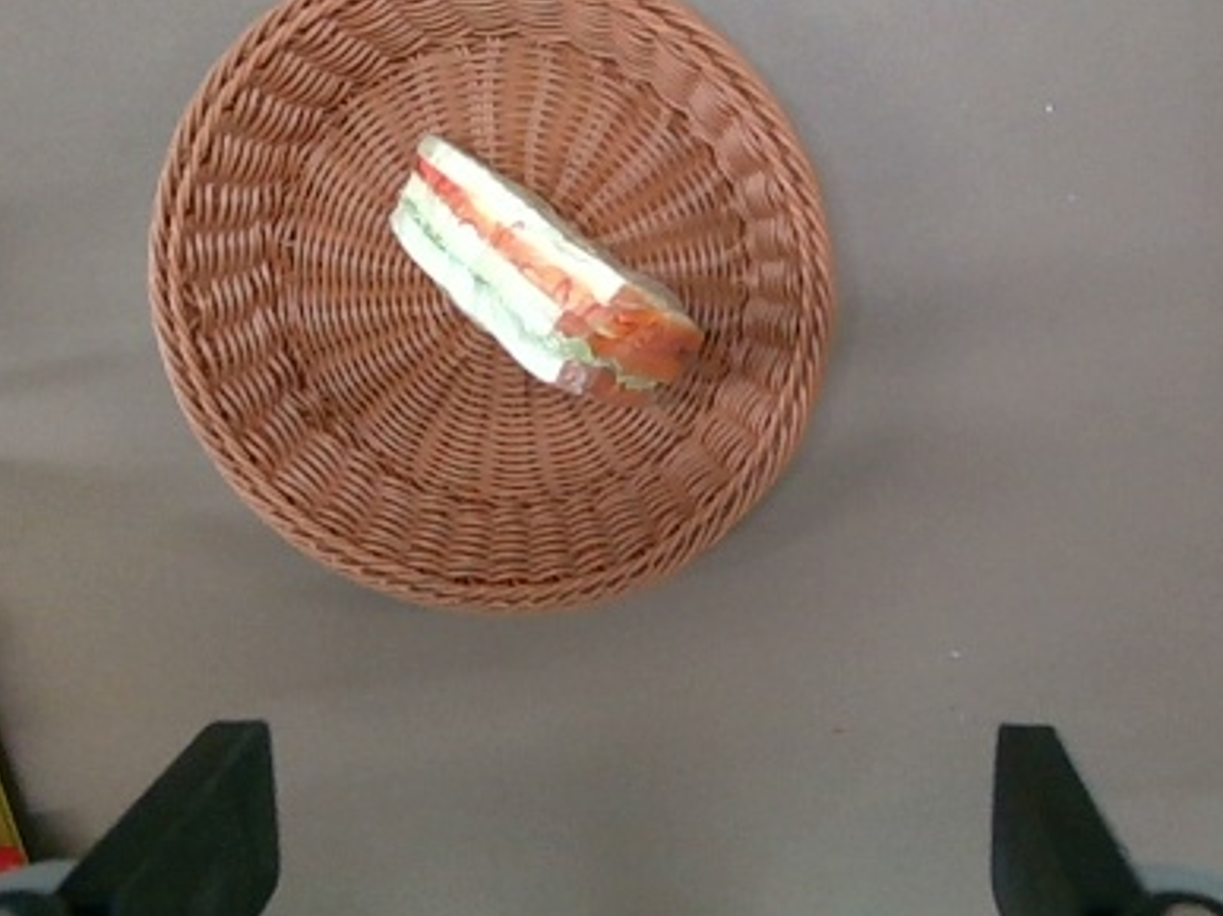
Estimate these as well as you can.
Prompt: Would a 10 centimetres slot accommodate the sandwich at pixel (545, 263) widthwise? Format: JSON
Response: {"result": true}

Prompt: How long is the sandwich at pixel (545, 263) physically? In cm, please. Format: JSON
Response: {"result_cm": 14.8}

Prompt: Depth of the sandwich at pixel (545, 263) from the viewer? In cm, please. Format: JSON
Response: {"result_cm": 48.3}

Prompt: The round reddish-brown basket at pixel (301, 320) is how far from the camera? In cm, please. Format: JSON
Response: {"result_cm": 57.2}

